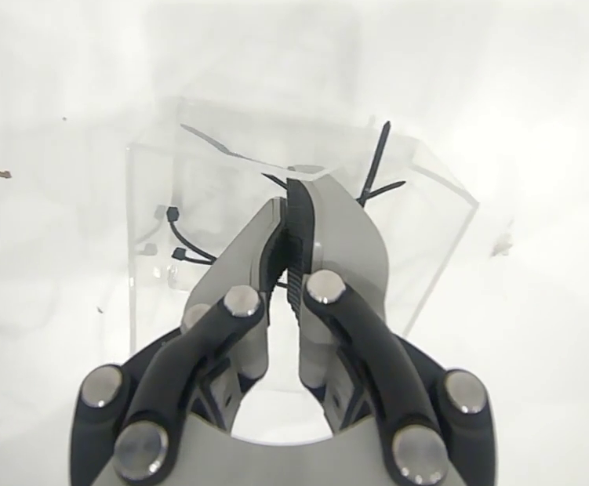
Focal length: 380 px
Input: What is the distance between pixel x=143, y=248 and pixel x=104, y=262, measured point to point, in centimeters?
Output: 2.0 cm.
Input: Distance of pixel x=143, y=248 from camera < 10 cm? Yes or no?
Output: No.
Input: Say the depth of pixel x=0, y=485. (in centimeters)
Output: 28.6 cm.
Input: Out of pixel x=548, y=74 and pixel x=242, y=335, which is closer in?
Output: Pixel x=242, y=335.
